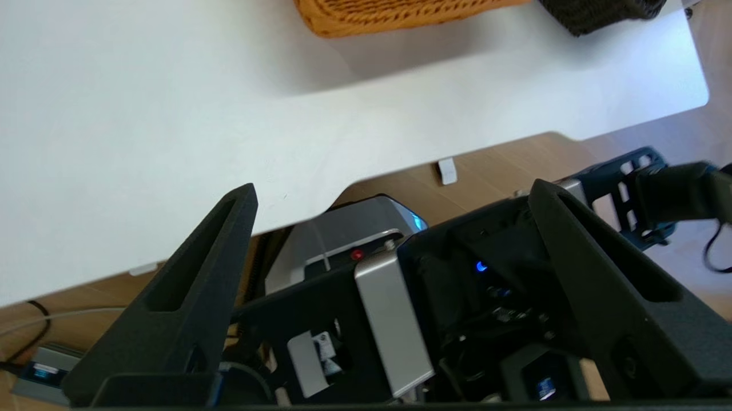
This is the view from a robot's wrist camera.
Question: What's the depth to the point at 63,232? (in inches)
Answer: The range from the camera to the point at 63,232 is 11.4 in.

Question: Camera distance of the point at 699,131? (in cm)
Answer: The point at 699,131 appears at a camera distance of 144.1 cm.

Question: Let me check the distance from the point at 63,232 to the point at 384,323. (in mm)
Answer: The distance from the point at 63,232 to the point at 384,323 is 296 mm.

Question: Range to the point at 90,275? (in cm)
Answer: Looking through the camera, the point at 90,275 is about 29.6 cm away.

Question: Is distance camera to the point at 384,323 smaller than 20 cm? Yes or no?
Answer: No

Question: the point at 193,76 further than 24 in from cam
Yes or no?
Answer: No

